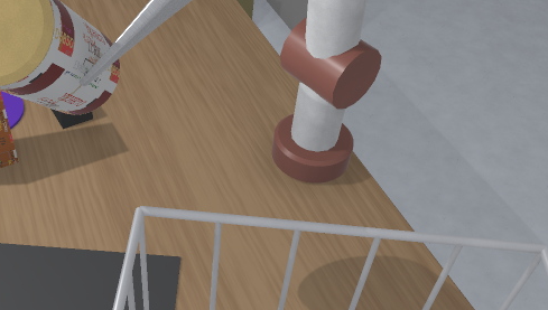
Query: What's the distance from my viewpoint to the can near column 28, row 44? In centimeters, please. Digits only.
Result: 33.2
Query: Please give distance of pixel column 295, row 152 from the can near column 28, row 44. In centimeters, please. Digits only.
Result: 40.4
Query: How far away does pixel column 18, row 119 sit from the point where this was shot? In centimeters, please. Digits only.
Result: 73.4
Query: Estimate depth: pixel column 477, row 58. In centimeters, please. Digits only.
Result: 216.5
